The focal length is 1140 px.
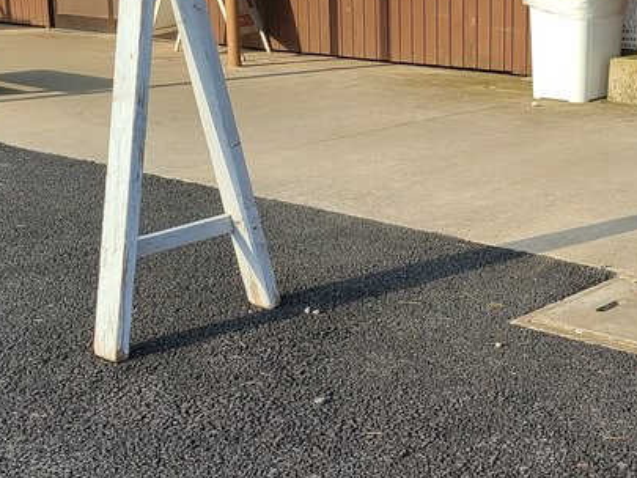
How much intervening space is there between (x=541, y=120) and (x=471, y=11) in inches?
74.9

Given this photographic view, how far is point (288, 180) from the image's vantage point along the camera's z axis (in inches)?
215

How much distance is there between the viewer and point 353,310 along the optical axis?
3680 millimetres

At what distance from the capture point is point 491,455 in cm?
268

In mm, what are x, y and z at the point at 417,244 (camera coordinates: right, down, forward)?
(378, 21, 4341)

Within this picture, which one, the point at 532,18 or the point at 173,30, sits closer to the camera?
the point at 532,18

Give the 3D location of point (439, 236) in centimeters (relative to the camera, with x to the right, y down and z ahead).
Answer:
(47, -1, 443)

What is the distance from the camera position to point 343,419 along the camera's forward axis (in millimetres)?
2918

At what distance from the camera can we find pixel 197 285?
13.1 ft

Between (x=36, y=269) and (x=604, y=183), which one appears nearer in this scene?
(x=36, y=269)

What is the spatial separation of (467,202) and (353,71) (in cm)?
393

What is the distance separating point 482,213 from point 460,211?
10 cm

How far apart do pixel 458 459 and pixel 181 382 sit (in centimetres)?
88

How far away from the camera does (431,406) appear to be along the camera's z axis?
9.69ft

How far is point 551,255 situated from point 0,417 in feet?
6.48

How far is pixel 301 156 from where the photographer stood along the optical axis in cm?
592

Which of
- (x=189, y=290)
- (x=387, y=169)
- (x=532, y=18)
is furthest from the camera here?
(x=532, y=18)

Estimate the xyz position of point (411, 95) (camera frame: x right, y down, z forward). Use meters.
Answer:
(0.61, -0.95, 7.52)

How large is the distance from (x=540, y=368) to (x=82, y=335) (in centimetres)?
139

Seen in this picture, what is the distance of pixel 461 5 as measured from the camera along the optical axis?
8199 mm

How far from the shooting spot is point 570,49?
6888 mm

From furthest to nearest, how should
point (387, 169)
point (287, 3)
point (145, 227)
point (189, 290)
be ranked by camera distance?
point (287, 3) > point (387, 169) > point (145, 227) > point (189, 290)

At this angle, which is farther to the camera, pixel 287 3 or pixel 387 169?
pixel 287 3
